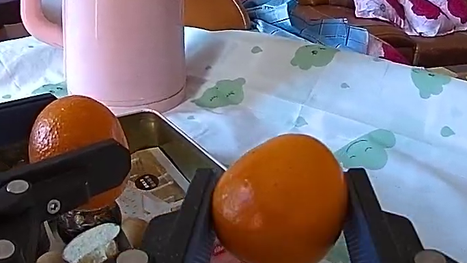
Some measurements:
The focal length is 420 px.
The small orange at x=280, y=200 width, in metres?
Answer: The small orange at x=280, y=200 is roughly 0.035 metres across.
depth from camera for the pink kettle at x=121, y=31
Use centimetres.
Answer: The pink kettle at x=121, y=31 is at a depth of 38.6 centimetres.
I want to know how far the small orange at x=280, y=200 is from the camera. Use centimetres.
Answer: Along the camera's viewing axis, the small orange at x=280, y=200 is 9.5 centimetres out.
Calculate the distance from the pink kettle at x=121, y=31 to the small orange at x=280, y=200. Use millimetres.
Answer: From the pink kettle at x=121, y=31 to the small orange at x=280, y=200 it is 335 millimetres.
